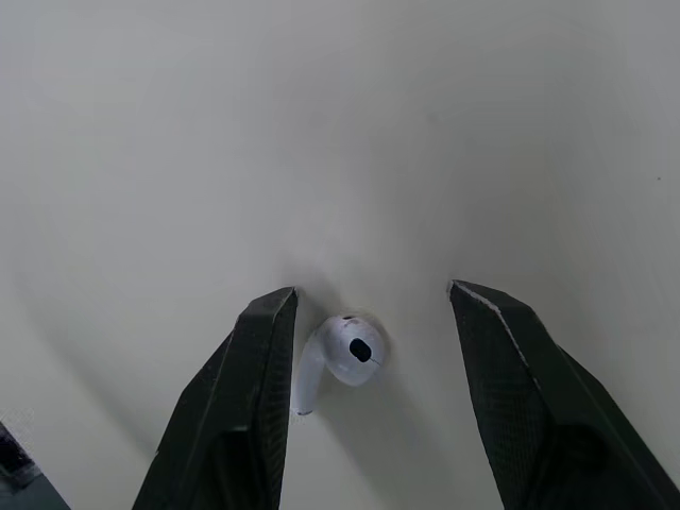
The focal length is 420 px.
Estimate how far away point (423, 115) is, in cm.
9.1
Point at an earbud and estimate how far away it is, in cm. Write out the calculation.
Position in the image: (344, 353)
Opposite edges: (314, 329), (344, 384)
Apparent size = sqrt((344 - 314)^2 + (384 - 329)^2) = 63 px
Physical size ≈ 1.6 cm
Depth = focal length * physical size / apparent size = 420 * 1.6 / 63 = 10.7 cm
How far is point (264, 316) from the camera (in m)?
0.083
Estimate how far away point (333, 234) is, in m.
0.100
